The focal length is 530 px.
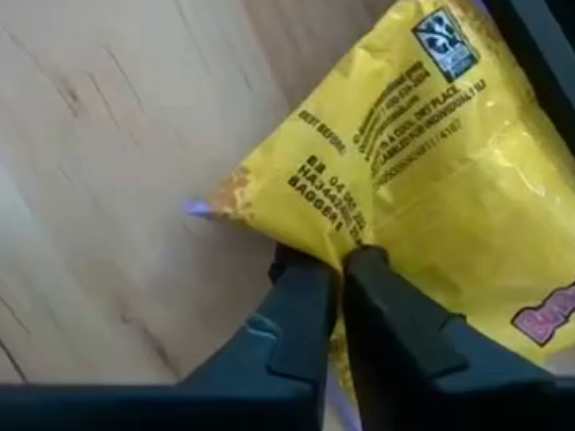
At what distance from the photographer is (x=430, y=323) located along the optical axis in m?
0.074

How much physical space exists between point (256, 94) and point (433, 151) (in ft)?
0.116

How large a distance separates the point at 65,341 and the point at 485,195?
82 mm

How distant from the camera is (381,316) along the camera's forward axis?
0.078m

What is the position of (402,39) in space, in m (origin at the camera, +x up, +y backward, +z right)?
(0.032, -0.094, 0.021)

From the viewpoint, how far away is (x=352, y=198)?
96 millimetres

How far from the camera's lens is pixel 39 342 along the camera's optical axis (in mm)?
100

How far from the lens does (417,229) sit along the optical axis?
9.9 cm

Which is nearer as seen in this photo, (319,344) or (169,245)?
(319,344)

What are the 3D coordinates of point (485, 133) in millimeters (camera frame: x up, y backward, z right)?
(15, -96, 37)

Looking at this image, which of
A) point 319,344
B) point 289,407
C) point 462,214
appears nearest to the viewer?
point 289,407

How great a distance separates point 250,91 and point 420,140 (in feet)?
0.111

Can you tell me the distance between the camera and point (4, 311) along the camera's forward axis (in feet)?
0.324

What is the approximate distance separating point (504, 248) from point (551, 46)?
0.040m

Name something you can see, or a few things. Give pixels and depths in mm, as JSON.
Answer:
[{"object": "yellow packet", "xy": [459, 174], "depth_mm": 96}]

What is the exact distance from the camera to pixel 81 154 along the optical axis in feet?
0.325

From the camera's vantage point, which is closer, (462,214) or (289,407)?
(289,407)

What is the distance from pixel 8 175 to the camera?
9.8 centimetres
